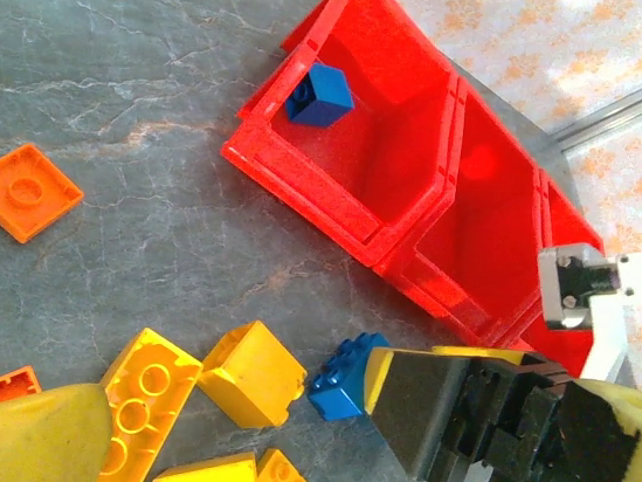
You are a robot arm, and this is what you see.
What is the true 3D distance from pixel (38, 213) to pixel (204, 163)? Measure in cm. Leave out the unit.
9.8

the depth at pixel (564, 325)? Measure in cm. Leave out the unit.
20.9

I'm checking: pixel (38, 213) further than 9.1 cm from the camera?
Yes

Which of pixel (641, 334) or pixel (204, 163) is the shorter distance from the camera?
pixel (204, 163)

